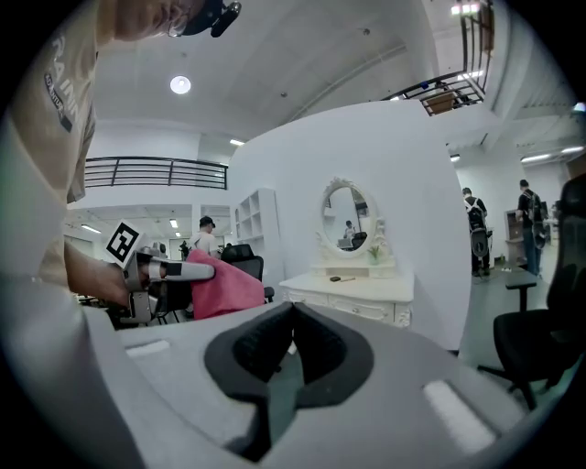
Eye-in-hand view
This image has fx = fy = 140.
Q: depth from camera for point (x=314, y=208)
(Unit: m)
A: approximately 1.46 metres
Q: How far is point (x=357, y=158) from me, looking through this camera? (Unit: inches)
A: approximately 43 inches
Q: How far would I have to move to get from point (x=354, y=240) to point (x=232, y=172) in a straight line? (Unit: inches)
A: approximately 136 inches
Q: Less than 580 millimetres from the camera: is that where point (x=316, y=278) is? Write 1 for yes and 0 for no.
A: 0
